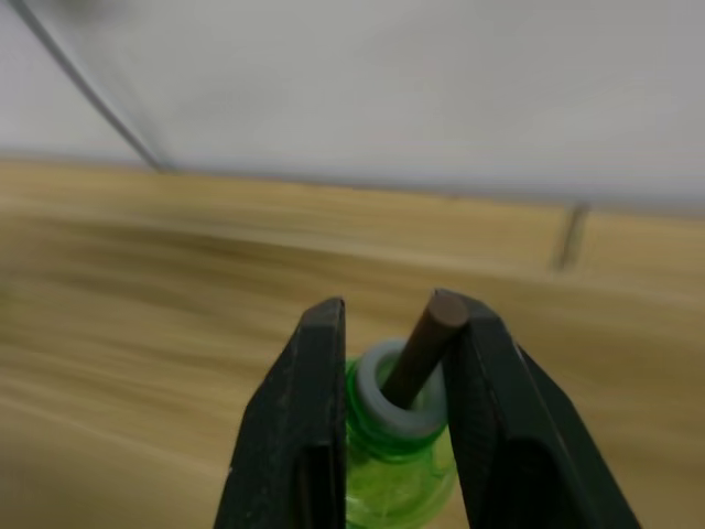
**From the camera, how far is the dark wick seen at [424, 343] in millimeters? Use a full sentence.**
The dark wick seen at [424, 343] lies at roughly 77 mm from the camera.

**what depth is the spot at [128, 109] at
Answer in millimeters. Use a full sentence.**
The photo places the spot at [128, 109] at a depth of 337 mm.

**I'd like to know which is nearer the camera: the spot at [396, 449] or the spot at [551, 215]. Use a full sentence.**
Comparing how far the spot at [396, 449] and the spot at [551, 215] are from the camera, the nearer is the spot at [396, 449].

